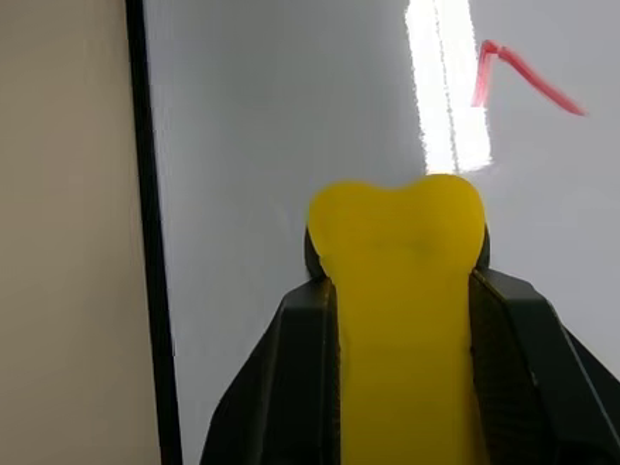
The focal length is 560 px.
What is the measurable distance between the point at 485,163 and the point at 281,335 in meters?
0.07

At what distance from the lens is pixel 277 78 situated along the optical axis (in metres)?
0.13

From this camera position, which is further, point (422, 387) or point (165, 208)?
point (165, 208)

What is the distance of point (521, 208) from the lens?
4.74 inches

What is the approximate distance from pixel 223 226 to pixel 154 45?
0.05m

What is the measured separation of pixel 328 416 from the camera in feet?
0.21

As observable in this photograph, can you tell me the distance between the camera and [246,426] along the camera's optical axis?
0.215 ft

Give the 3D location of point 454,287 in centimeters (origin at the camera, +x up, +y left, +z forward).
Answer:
(-0.9, -2.4, 9.0)

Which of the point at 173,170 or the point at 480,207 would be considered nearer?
the point at 480,207

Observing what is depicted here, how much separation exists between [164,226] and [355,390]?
0.07m

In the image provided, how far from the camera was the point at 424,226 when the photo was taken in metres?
0.09

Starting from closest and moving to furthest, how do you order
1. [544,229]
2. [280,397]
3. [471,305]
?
[280,397]
[471,305]
[544,229]

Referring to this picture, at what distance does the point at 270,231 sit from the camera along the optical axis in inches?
4.96

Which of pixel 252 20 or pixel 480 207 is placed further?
pixel 252 20

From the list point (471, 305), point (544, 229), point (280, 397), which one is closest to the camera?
point (280, 397)

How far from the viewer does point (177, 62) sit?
0.442ft

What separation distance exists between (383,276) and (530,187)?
50mm

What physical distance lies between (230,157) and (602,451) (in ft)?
0.32

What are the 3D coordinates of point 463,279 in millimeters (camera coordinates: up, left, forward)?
(-8, -25, 91)

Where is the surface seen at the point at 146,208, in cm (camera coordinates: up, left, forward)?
(0.6, 3.8, 13.1)

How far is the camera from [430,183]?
0.318ft

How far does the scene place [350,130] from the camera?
5.02 inches
